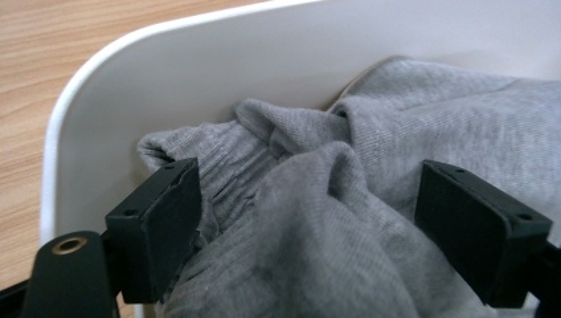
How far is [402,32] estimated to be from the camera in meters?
0.12

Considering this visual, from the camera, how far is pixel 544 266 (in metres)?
0.06

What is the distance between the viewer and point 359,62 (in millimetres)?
116

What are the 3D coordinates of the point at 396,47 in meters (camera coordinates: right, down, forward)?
(0.045, -0.044, 0.111)

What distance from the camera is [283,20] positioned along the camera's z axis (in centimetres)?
9.8

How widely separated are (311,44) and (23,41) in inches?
8.03

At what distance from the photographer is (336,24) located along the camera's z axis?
4.21 inches

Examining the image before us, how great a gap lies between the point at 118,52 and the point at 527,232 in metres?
0.11

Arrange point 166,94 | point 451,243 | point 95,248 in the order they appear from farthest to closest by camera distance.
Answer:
point 166,94 → point 451,243 → point 95,248

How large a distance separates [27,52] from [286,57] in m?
0.19

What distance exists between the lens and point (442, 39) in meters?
0.12

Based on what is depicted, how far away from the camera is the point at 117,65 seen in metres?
0.09

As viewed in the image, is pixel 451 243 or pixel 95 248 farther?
pixel 451 243

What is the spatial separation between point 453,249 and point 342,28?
85mm

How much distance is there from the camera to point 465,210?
0.07 m

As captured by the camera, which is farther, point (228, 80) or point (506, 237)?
point (228, 80)

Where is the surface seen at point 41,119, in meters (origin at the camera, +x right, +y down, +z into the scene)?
(-0.147, -0.024, 0.176)

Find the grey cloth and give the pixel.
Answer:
(343, 219)
